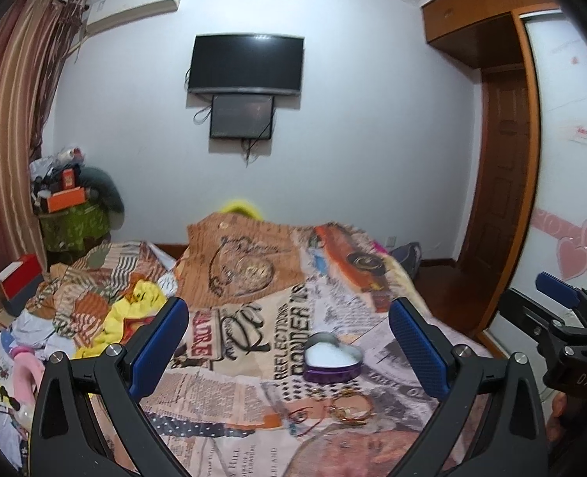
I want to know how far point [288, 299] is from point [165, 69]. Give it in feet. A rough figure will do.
6 ft.
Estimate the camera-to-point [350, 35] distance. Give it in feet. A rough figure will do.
4 ft.
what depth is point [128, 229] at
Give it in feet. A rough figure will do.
5 ft.
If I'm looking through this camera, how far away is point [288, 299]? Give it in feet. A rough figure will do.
2 ft.
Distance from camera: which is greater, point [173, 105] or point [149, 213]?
Point [149, 213].
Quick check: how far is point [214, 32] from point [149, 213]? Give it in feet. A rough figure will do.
5 ft.
